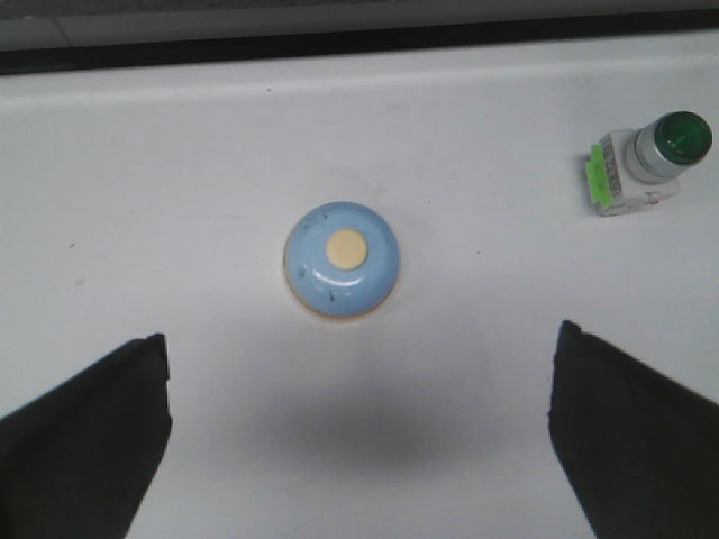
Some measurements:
### Work out how far the bell at (342,259) is from the camera's viewpoint.
266 mm.

### Width of the bell at (342,259) please.
59 mm.

